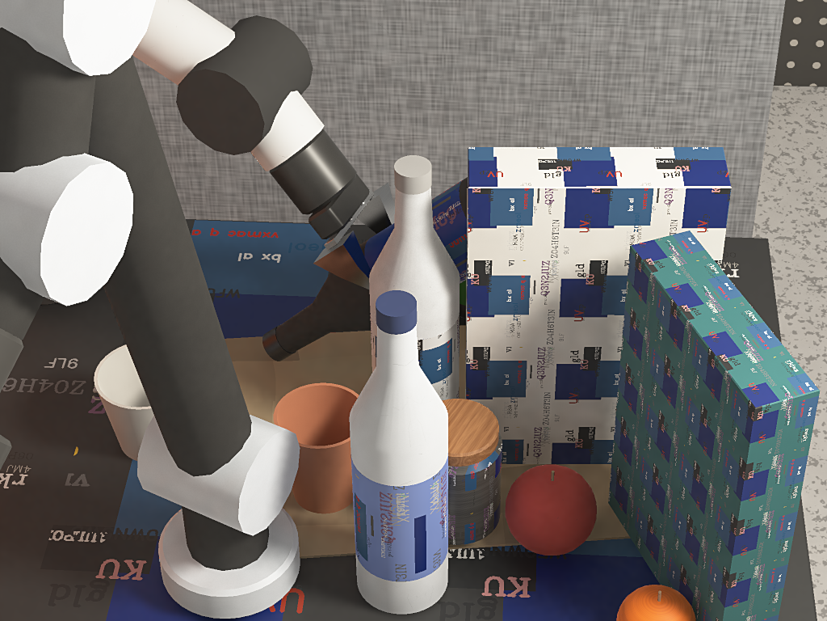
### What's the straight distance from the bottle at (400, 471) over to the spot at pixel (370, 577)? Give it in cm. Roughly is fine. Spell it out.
Fourteen centimetres.

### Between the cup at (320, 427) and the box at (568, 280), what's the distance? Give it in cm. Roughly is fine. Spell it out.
Twenty-seven centimetres.

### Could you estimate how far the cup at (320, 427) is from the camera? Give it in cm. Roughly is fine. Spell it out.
One hundred fifty-eight centimetres.

